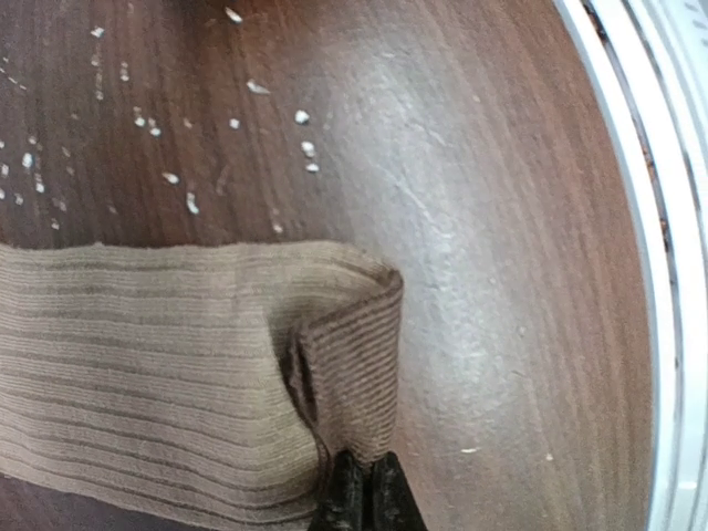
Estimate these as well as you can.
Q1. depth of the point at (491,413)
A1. 0.103m

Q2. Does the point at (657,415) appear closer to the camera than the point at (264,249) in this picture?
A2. No

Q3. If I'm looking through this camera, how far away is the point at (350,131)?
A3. 0.092m

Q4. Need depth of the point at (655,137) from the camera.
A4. 0.109m

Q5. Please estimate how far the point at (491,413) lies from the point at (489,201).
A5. 0.063m

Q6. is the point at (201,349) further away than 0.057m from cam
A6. Yes

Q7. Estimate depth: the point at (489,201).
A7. 0.099m

